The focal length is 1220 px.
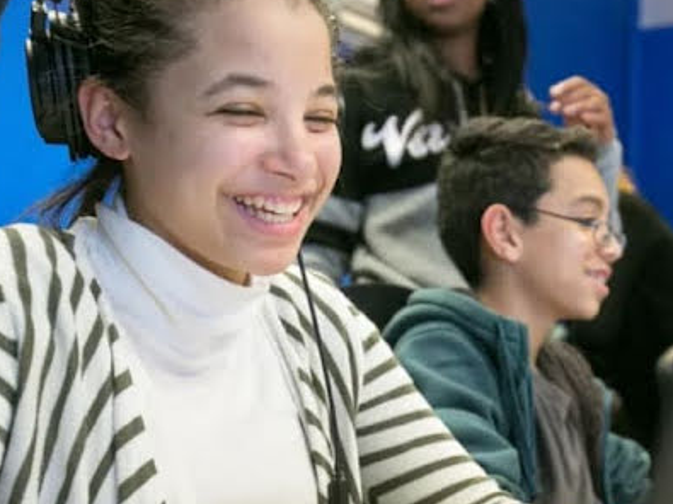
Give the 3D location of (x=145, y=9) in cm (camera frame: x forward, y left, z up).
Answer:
(96, 15, 19)

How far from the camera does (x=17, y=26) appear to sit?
77.4 inches

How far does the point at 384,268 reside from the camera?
1.74 m

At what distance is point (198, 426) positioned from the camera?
2.92 ft

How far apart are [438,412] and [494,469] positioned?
0.30 feet

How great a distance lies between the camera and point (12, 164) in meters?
2.01

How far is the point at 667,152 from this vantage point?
14.1 ft

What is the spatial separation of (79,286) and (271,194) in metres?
0.16

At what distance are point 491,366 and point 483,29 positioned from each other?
0.66 m

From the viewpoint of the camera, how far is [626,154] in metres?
4.35

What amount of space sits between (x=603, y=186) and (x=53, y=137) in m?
0.96

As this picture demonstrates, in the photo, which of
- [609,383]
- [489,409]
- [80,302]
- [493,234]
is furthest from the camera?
[609,383]

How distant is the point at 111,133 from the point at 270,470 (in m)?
0.29

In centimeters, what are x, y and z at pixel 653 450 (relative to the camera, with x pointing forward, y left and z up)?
(35, -9, -6)

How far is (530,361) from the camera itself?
154 cm

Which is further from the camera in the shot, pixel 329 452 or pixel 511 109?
pixel 511 109

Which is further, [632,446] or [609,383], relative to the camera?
[609,383]

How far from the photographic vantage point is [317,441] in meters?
0.95

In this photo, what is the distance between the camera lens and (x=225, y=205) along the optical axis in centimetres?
91

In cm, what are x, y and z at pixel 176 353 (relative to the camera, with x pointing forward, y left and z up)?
(90, 12, -7)

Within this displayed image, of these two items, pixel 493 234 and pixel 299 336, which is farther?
pixel 493 234

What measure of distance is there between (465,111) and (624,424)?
24.4 inches

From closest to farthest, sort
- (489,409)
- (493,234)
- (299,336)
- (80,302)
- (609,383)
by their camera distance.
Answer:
(80,302)
(299,336)
(489,409)
(493,234)
(609,383)
